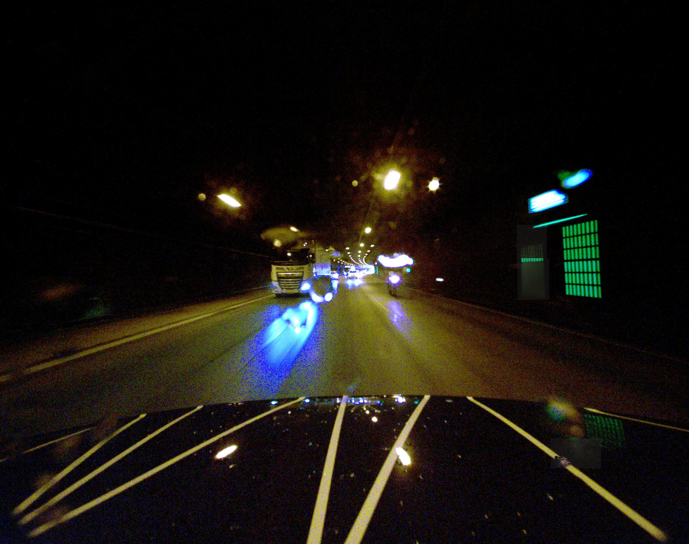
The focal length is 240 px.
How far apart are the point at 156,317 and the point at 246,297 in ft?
23.4

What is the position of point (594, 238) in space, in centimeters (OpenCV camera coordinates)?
(674, -98, 656)

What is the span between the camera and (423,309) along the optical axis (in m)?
9.65

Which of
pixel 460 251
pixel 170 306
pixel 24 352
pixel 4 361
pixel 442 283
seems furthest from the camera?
pixel 442 283

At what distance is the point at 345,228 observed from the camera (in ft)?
63.1

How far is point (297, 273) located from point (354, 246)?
2114cm

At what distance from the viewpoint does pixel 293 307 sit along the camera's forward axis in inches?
460

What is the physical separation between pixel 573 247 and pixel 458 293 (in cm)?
649

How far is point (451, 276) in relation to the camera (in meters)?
15.7

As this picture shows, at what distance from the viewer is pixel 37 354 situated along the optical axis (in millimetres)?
5478

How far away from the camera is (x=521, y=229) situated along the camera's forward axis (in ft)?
30.1

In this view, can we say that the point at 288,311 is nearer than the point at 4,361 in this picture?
No

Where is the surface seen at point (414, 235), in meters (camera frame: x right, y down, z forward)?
(6.52, -3.77, 23.17)

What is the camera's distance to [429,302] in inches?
448

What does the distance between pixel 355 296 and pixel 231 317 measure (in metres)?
7.97

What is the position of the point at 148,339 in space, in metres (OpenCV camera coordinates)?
(-5.29, 1.74, 6.47)

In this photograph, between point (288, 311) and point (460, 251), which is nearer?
point (288, 311)

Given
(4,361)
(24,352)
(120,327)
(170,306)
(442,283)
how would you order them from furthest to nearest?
1. (442,283)
2. (170,306)
3. (120,327)
4. (24,352)
5. (4,361)

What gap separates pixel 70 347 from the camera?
602 cm

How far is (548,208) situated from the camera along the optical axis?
7.57 m

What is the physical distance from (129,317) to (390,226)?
1729 cm

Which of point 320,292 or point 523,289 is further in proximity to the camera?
point 320,292

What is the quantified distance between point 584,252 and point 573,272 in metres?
1.34
